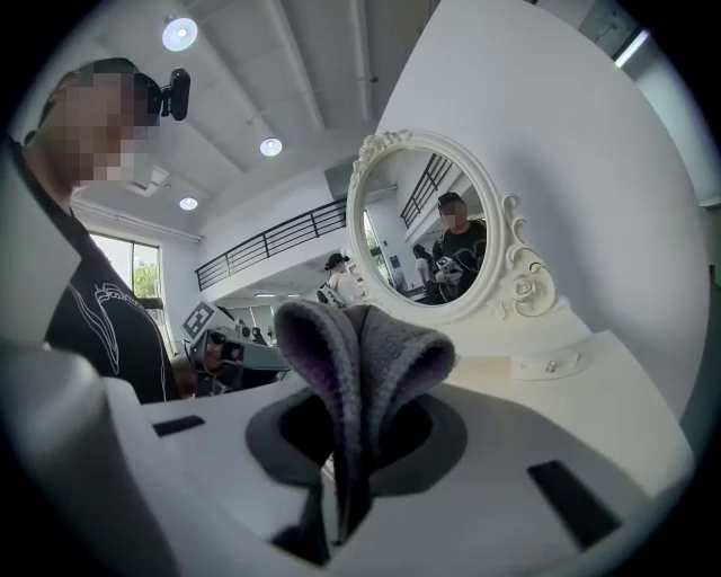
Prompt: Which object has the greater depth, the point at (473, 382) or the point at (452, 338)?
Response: the point at (452, 338)

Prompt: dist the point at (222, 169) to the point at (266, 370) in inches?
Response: They're about 227.9 inches apart.

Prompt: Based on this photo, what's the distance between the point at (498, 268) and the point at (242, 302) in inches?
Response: Roughly 251.5 inches.

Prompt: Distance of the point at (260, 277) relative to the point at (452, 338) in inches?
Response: Roughly 191.7 inches in a straight line.

